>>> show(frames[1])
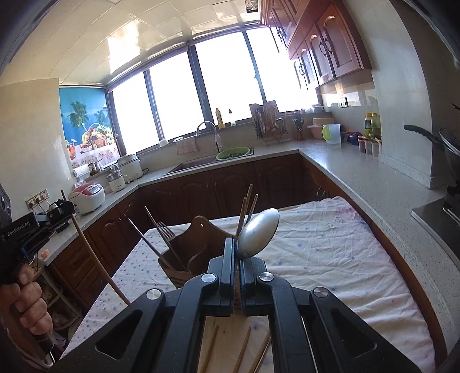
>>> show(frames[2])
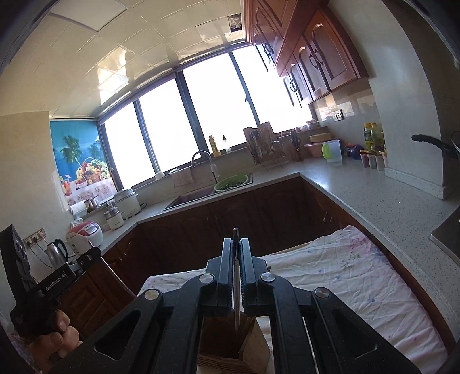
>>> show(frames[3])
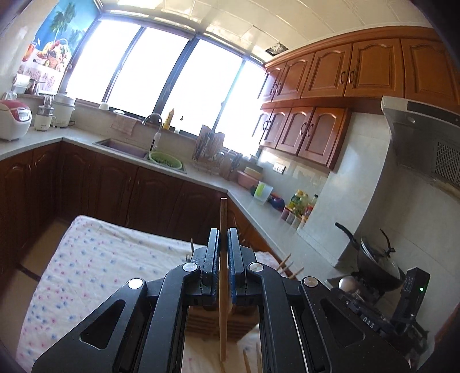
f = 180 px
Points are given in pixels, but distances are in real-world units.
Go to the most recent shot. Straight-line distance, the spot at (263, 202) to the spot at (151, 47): seven feet.
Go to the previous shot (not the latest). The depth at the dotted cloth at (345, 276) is one foot.
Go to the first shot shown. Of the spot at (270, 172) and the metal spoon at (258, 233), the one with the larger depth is the spot at (270, 172).
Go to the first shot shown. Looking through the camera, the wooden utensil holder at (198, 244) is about one foot away.
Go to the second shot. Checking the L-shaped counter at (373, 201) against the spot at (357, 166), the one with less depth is the L-shaped counter at (373, 201).
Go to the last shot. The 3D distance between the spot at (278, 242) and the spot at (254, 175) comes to four feet.
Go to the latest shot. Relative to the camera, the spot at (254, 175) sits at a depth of six feet.
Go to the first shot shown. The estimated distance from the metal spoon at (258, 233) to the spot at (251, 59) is seven feet.
